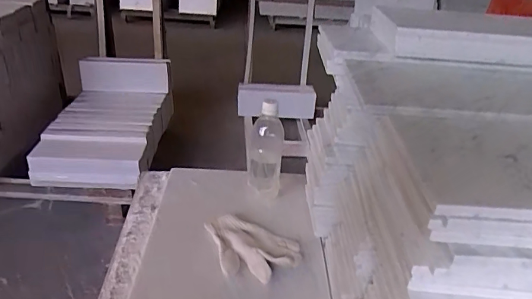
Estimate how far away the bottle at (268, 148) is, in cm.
86.2
